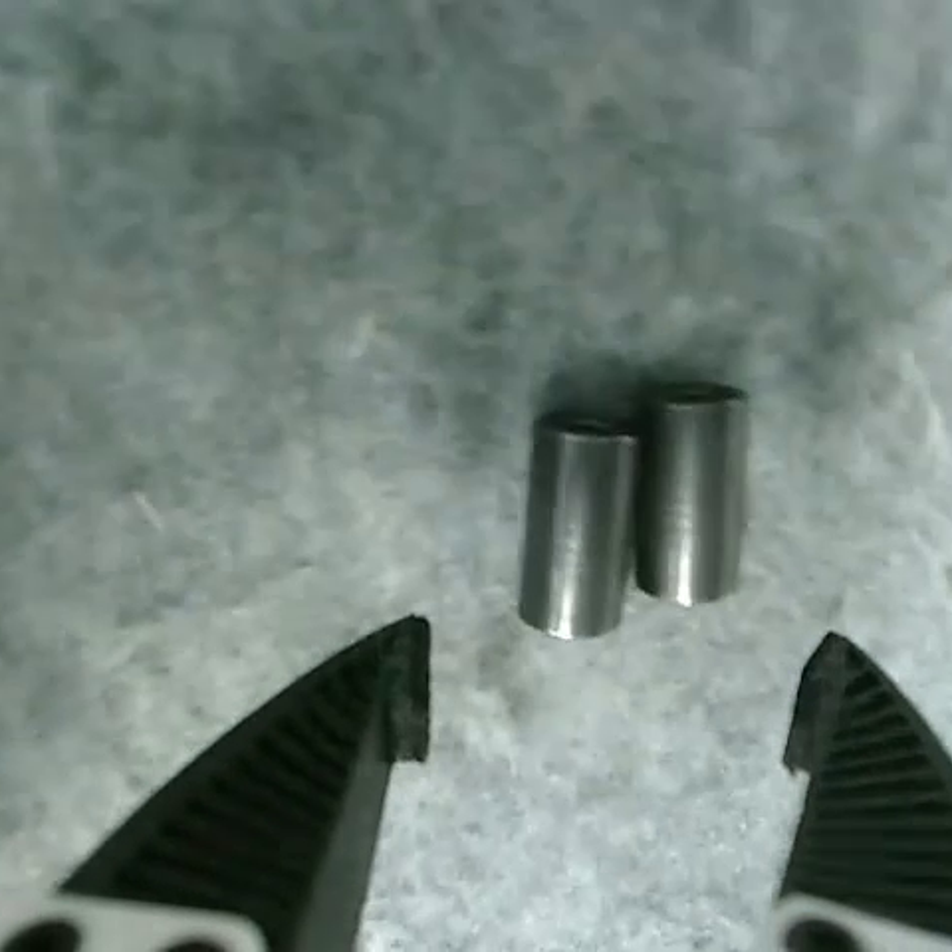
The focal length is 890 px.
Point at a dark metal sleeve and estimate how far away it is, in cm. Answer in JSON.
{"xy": [578, 550], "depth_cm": 14.3}
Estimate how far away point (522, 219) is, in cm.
13.9
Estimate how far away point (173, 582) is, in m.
0.144
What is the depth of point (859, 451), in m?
0.165
